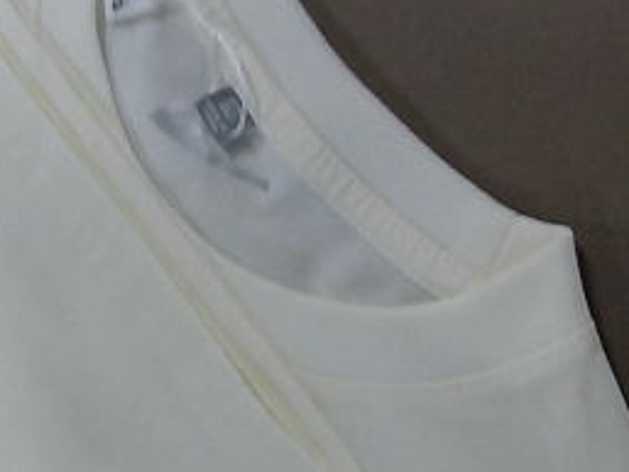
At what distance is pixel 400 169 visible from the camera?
282mm

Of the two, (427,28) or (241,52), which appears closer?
(427,28)

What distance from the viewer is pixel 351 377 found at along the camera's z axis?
288 mm

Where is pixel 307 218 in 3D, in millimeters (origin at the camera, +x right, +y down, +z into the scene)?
(-2, -4, 294)

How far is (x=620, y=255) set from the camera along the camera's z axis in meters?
0.260

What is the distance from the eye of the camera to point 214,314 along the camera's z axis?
12.01 inches

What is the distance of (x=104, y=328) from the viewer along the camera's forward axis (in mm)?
320

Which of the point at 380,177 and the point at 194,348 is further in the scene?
the point at 194,348

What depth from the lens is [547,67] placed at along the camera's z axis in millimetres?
266

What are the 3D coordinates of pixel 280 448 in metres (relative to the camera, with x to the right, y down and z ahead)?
(-0.009, 0.056, 0.297)

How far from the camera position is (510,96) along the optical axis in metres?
0.270

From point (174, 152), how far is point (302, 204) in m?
0.039

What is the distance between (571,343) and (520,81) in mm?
64

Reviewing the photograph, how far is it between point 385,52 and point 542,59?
0.131 feet

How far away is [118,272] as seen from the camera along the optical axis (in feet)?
1.040

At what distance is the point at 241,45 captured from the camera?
298 millimetres

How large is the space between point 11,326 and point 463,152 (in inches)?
5.67

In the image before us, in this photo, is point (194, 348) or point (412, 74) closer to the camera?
point (412, 74)

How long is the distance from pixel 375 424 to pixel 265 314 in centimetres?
4.1

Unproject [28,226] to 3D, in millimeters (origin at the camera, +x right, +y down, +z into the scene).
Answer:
(-81, -3, 330)

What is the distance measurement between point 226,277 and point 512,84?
0.092 m
